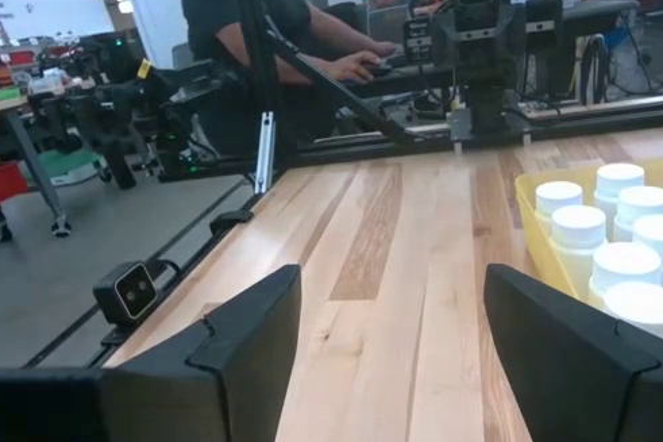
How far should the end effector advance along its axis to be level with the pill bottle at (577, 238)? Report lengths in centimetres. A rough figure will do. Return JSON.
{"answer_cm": 19}
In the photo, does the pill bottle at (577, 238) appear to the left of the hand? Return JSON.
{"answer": false}
